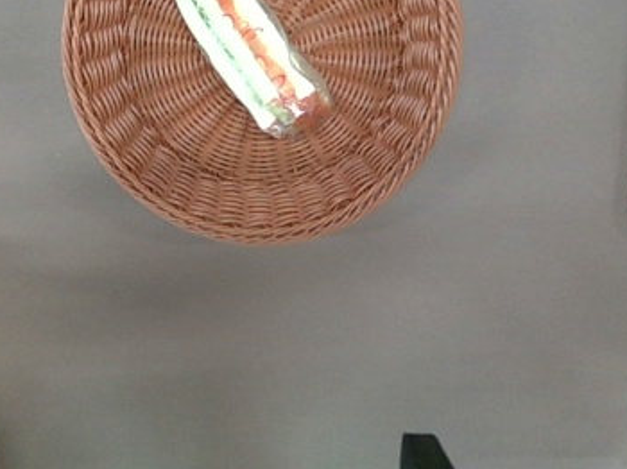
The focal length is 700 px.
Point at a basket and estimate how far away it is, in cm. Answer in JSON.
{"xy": [147, 126], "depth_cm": 57.3}
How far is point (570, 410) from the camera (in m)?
0.661
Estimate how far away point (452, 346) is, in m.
0.642
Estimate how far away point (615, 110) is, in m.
0.569
